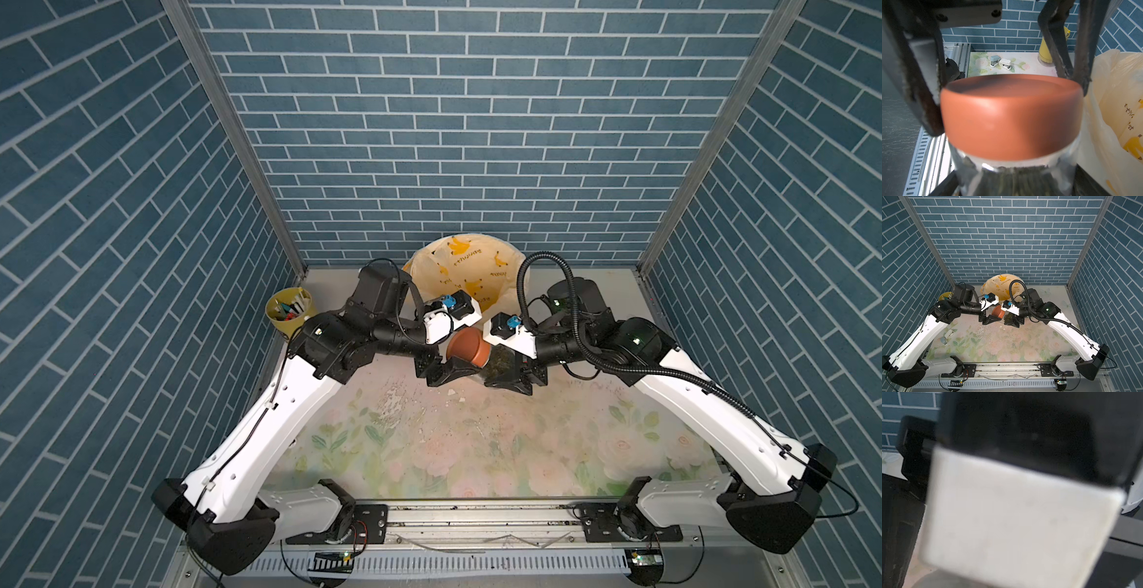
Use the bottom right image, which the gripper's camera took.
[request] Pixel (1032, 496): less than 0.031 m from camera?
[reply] no
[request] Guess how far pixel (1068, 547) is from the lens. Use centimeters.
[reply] About 4.6 cm from the camera.
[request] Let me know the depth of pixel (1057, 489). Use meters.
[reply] I'd say 0.045 m.
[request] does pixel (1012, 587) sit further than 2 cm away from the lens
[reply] yes
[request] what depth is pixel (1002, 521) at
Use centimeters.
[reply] 4.5 cm.
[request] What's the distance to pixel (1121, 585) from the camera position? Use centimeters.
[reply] The camera is 12.0 cm from pixel (1121, 585).
